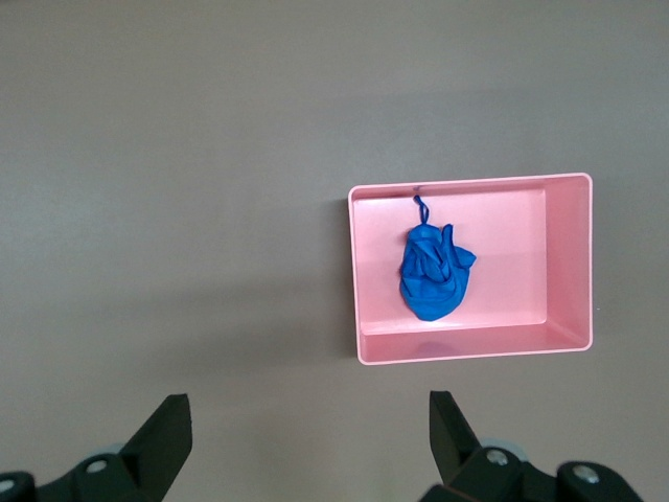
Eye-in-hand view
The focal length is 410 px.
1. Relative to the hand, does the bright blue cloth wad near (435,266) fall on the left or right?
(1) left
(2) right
2
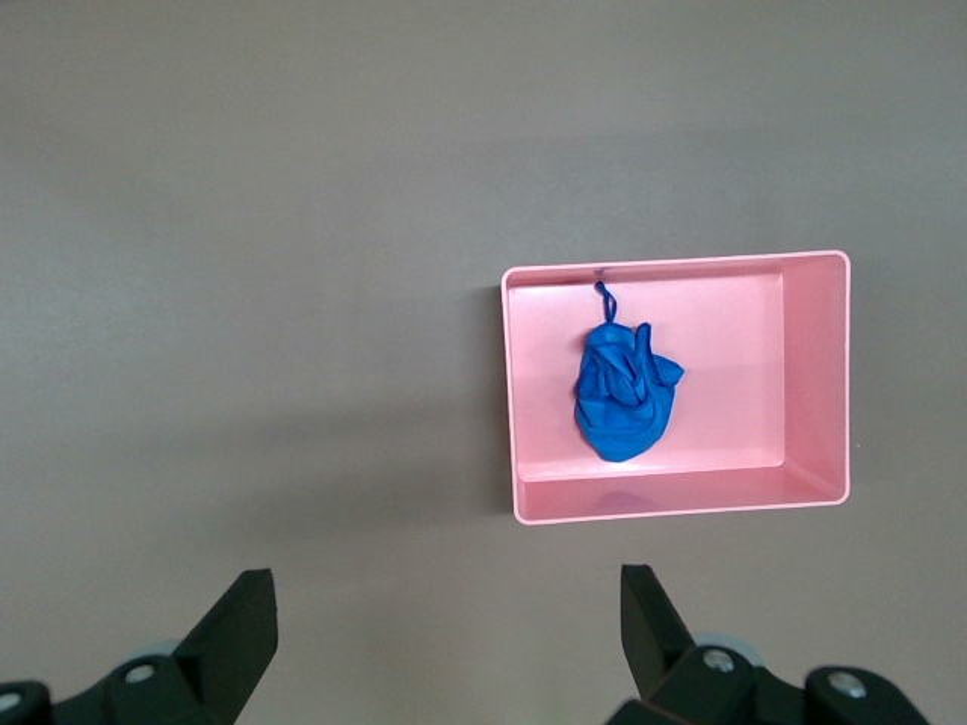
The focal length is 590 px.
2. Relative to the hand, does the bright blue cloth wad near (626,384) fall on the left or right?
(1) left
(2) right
2
